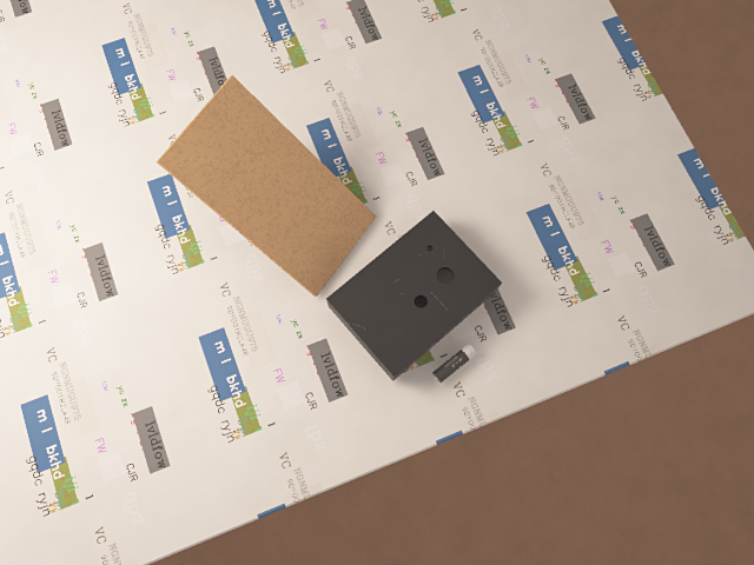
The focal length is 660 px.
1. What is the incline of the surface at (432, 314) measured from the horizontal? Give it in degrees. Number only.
0
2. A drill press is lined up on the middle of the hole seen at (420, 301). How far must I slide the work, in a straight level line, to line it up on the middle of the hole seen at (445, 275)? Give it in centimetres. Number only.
3.9
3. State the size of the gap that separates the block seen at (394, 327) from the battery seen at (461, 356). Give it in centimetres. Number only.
2.1
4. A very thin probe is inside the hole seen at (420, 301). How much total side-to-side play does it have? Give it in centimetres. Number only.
1.4
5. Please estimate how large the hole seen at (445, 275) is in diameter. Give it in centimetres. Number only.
1.8
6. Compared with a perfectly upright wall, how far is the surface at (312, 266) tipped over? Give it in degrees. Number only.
54
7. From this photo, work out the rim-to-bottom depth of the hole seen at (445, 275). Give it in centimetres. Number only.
0.7
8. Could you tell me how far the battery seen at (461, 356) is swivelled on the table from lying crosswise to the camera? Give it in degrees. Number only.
38
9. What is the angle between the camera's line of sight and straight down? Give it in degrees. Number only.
15
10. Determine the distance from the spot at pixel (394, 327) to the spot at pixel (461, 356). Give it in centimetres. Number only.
8.0
